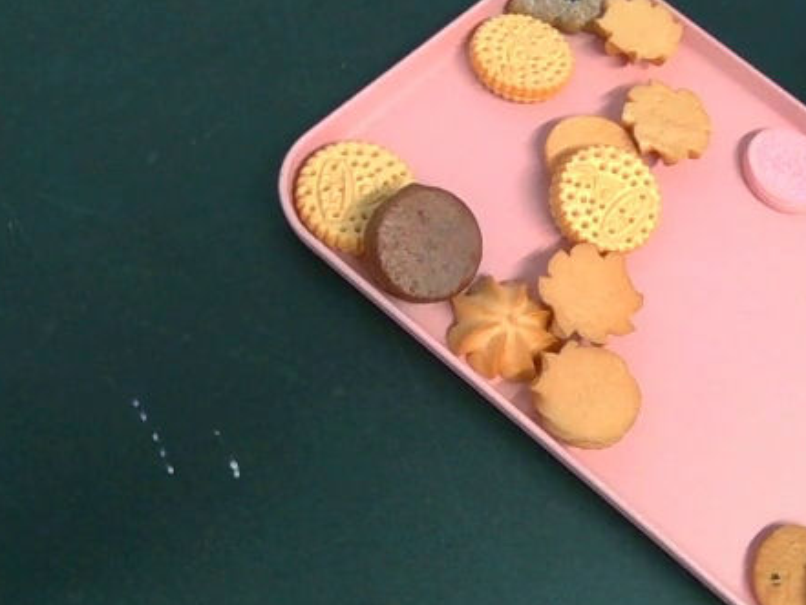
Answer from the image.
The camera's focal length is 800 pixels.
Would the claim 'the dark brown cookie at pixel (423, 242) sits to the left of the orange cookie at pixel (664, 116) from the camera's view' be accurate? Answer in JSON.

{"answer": "yes"}

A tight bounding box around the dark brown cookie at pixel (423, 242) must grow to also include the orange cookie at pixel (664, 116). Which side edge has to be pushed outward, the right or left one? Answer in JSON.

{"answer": "right"}

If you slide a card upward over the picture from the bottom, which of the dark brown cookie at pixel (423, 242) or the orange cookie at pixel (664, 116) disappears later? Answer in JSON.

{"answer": "the orange cookie"}

